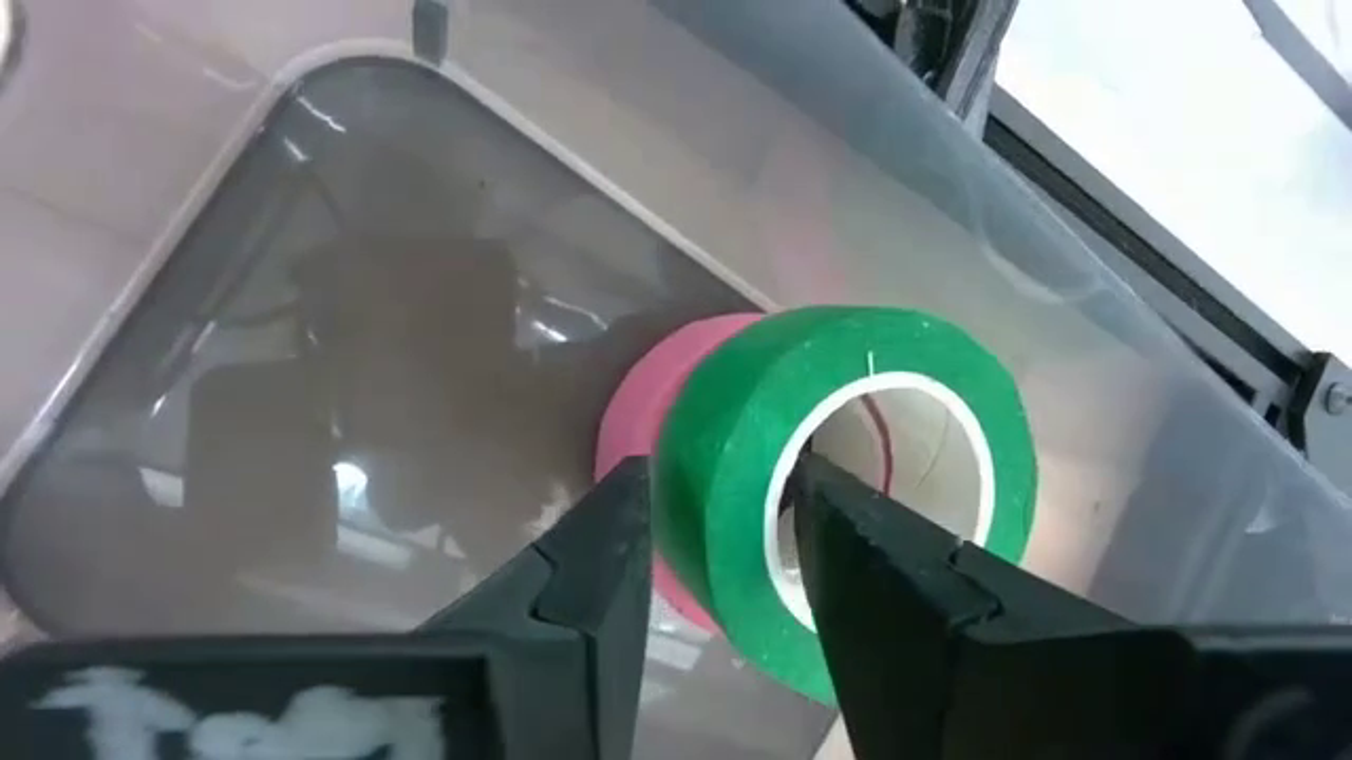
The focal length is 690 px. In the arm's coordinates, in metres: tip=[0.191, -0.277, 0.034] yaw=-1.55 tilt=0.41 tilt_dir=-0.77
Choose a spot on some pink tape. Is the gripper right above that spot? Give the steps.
Pink tape: pixel (630, 423)
Going straight down, the gripper lands at: (737, 496)
Offset right in the picture ~ -0.010 m
Offset up in the picture ~ 0.008 m
Picture right, in the arm's axes = (cos(yaw), sin(yaw)) = (cos(-1.55), sin(-1.55)) = (0.021, -1.000)
Picture up, in the arm's axes = (-sin(yaw), cos(yaw)) = (1.000, 0.021)
Move = offset right * picture right + offset up * picture up = -0.010 * (0.021, -1.000) + 0.008 * (1.000, 0.021) = (0.008, 0.010) m
Goal = tip + move = (0.191, -0.277) + (0.008, 0.010) = (0.199, -0.267) m
Distance to move = sqrt(0.008**2 + 0.010**2) = 0.013 m
Lined up (within 0.02 m)? 0.013 < 0.02, so yes
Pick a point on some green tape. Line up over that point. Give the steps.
Green tape: pixel (930, 370)
Going straight down, the gripper lands at: (737, 496)
Offset right in the picture ~ 0.028 m
Offset up in the picture ~ 0.020 m
Picture right, in the arm's axes = (cos(yaw), sin(yaw)) = (cos(-1.55), sin(-1.55)) = (0.021, -1.000)
Picture up, in the arm's axes = (-sin(yaw), cos(yaw)) = (1.000, 0.021)
Move = offset right * picture right + offset up * picture up = 0.028 * (0.021, -1.000) + 0.020 * (1.000, 0.021) = (0.021, -0.028) m
Goal = tip + move = (0.191, -0.277) + (0.021, -0.028) = (0.212, -0.305) m
Distance to move = sqrt(0.021**2 + (-0.028)**2) = 0.035 m
Lined up to begin with (within 0.02 m)? 0.035 >= 0.02, so no
